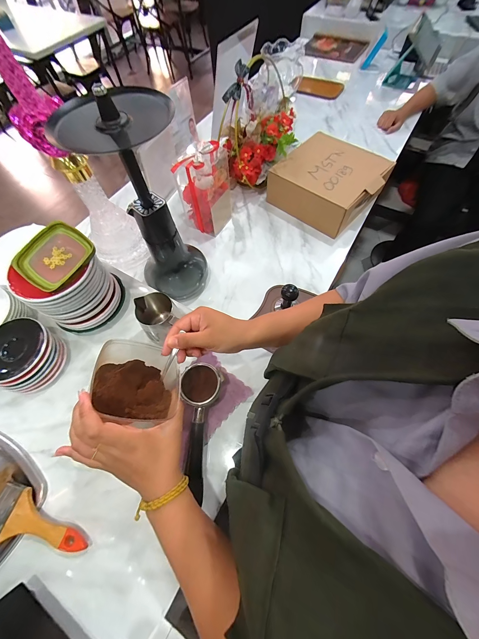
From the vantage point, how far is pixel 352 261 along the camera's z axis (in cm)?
175.9

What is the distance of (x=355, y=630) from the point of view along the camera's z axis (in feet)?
0.436

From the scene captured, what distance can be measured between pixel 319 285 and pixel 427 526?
58.5 centimetres

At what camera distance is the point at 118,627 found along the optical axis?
1.077ft

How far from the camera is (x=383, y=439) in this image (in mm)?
181

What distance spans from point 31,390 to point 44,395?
2.4 centimetres

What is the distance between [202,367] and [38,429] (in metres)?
0.329

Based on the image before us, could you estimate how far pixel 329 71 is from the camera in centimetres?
142.7

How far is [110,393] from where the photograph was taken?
336mm

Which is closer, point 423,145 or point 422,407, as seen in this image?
point 422,407

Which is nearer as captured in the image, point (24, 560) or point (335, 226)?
point (24, 560)

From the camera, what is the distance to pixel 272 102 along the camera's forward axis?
110.3 cm

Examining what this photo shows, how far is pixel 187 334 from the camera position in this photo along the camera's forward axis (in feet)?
1.128

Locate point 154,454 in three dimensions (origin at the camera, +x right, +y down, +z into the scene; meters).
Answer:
(-0.099, 0.157, 0.288)

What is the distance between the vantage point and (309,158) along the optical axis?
738 millimetres

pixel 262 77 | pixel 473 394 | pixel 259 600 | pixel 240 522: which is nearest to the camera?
pixel 473 394

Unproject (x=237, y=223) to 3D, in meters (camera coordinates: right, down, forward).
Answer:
(-0.007, -0.298, 0.770)

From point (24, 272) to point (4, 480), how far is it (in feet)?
1.121

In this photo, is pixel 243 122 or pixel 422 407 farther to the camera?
pixel 243 122

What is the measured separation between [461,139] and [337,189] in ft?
4.044

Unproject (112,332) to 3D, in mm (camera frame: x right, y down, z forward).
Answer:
(-275, 29, 536)

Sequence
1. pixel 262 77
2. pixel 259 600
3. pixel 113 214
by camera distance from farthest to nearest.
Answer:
pixel 262 77 > pixel 113 214 > pixel 259 600

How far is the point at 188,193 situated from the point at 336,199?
0.395 metres
